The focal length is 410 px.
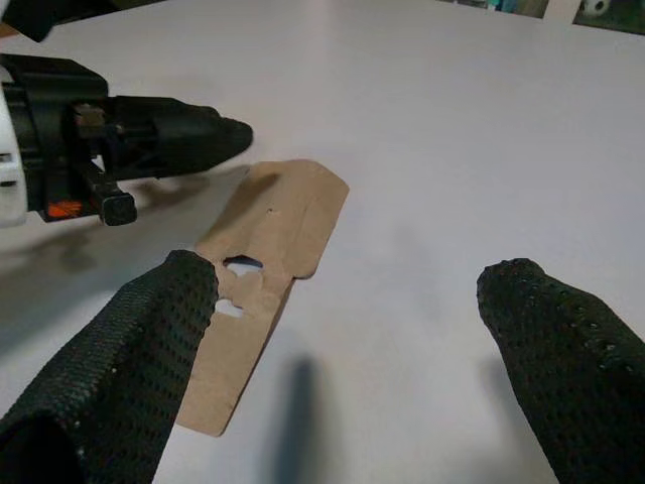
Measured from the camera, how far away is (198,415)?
0.155 m

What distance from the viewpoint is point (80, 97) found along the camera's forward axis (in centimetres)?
16.6

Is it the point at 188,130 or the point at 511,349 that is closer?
the point at 511,349

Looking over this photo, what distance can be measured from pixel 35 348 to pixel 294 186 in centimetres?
16.0

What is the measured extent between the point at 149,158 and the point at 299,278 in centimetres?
9.2

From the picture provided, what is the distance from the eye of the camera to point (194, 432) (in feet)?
0.500

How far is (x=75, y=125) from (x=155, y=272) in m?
0.116

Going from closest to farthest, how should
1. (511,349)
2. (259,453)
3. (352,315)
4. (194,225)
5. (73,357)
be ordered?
(73,357), (511,349), (259,453), (352,315), (194,225)

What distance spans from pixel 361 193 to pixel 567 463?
0.672 feet

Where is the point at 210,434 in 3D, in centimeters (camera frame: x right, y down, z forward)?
(-4.1, 7.3, 15.0)

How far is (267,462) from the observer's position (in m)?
0.144

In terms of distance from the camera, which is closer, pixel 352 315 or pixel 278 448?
pixel 278 448

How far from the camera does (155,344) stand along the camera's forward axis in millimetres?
69

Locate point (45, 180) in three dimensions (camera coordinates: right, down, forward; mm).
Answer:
(-111, -23, 163)

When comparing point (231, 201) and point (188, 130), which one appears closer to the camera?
point (188, 130)

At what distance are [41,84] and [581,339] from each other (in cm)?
19.2

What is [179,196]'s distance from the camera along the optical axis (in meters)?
0.265

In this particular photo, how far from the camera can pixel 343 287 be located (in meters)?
0.203

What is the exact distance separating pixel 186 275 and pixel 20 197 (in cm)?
11.8

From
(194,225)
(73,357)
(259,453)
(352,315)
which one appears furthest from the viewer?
(194,225)

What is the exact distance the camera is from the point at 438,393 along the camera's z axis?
0.521 feet

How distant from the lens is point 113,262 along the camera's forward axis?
0.733 feet

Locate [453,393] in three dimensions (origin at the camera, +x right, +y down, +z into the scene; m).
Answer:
(0.052, 0.061, 0.159)
